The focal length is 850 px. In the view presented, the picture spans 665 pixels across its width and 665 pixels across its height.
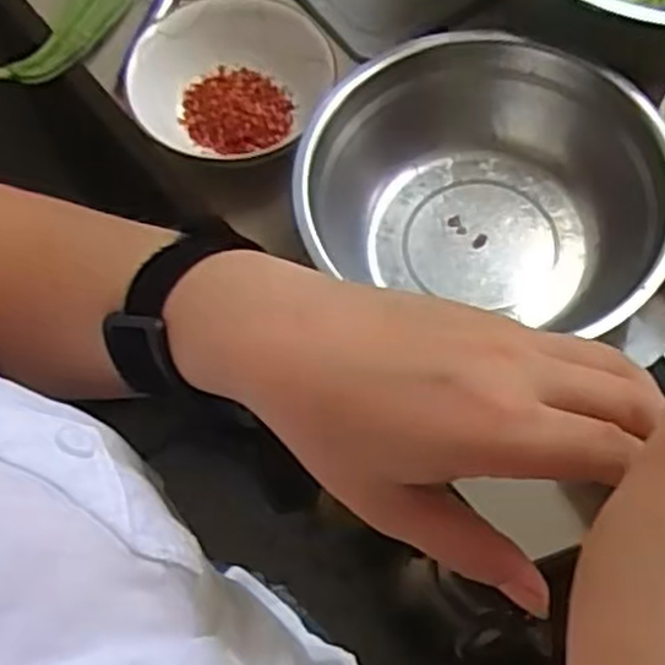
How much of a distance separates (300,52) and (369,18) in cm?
10.5

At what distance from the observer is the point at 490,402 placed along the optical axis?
23.2cm

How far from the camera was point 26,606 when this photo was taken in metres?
0.203

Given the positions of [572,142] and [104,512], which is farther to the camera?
[572,142]

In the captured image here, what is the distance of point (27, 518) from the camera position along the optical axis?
218 mm

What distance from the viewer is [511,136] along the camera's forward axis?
25.47 inches

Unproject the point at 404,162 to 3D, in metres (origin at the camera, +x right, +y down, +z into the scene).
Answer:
(0.056, -0.121, 0.650)

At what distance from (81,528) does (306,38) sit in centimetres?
52.8

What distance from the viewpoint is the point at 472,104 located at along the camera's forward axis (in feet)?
2.117

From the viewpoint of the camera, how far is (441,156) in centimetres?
65.7

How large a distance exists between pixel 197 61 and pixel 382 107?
152 millimetres

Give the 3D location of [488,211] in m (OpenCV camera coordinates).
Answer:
(0.119, -0.087, 0.649)

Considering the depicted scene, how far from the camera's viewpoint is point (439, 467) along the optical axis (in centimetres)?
23.9

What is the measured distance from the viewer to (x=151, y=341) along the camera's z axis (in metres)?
0.284

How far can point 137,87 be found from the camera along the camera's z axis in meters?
0.653

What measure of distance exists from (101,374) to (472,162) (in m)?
0.408

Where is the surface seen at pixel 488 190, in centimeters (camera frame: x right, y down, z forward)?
(12.0, -10.3, 65.7)

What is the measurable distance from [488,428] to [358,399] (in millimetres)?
38

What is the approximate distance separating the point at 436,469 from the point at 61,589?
104 mm
